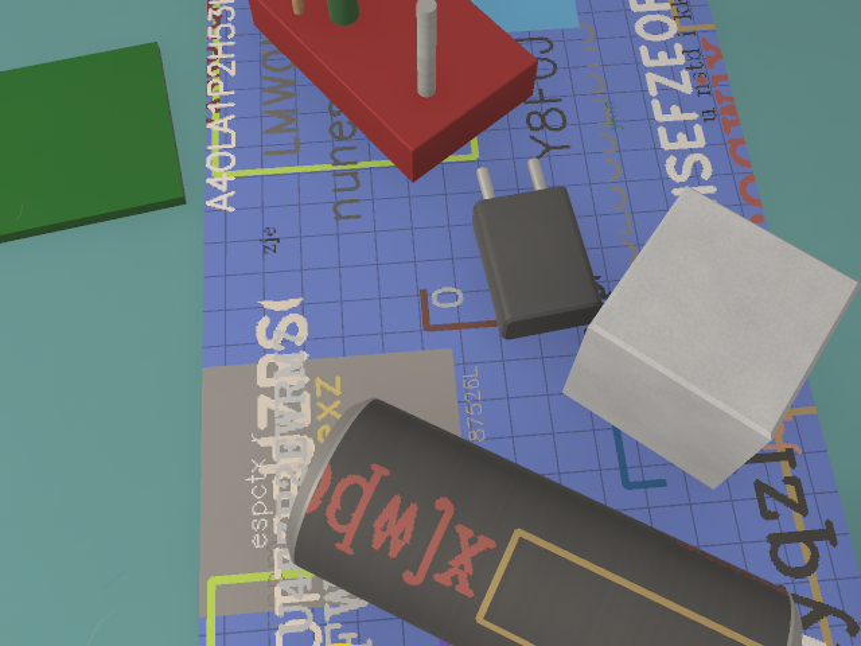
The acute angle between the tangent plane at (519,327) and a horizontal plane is 90 degrees.
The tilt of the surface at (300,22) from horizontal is 0 degrees.
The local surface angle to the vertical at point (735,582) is 46 degrees.
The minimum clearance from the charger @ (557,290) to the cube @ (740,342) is 0.4 centimeters.
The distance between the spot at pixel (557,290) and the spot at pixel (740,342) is 6.9 centimeters.
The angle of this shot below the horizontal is 66 degrees.
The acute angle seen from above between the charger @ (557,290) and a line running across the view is 78 degrees.
